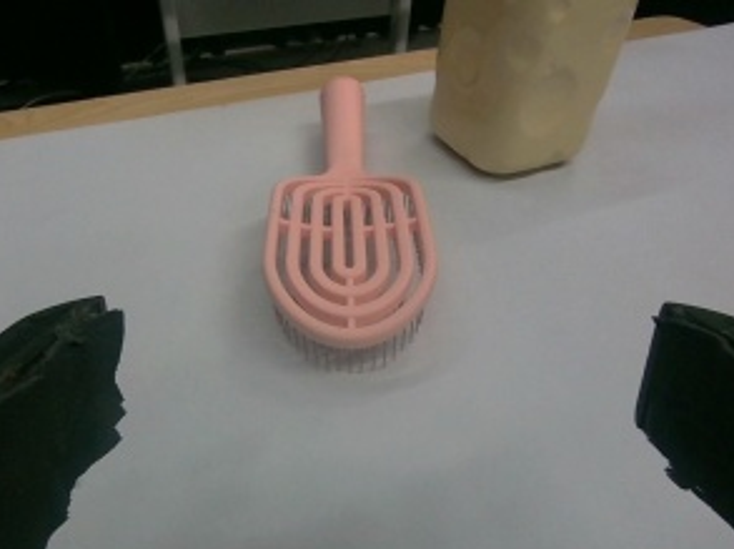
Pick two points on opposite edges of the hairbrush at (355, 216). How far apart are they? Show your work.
Real size ≈ 7.2 cm
Edge pixels: (269, 216), (427, 216)
Apparent size = 427 - 269 = 158 px
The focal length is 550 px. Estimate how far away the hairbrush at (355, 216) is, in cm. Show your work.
Distance = focal length × real size / apparent size = 550 × 7.2 / 158 = 25.1 cm
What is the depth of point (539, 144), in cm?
32.6
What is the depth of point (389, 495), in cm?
18.9
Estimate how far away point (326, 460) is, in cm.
19.8
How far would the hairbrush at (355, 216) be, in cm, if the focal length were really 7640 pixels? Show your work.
Distance = focal length × real size / apparent size = 7640 × 7.2 / 158 = 348.2 cm
